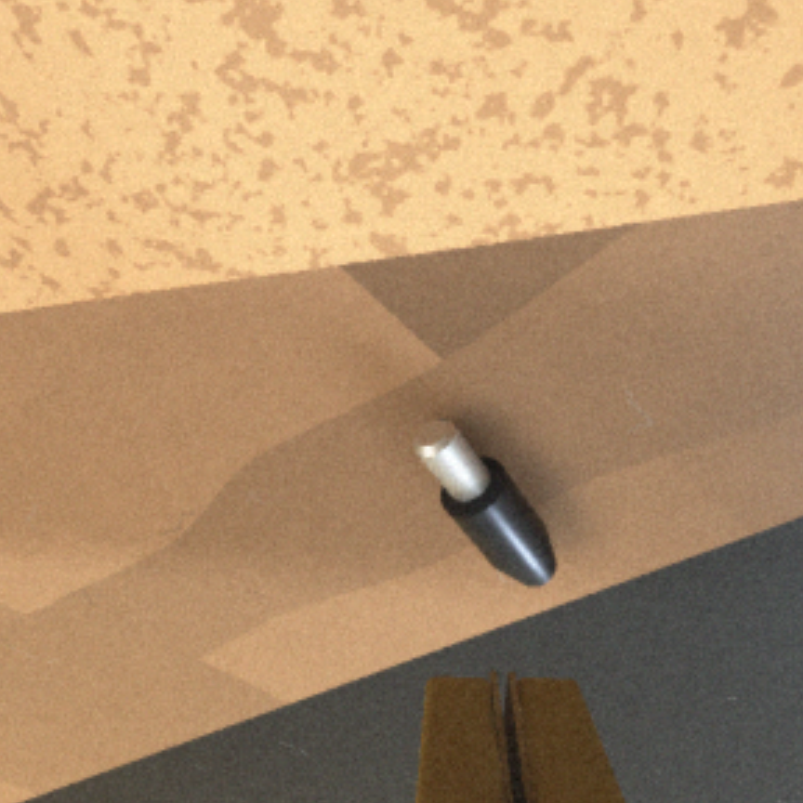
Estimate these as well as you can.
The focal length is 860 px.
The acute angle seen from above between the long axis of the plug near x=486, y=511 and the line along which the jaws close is 60°.
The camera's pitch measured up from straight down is 48°.
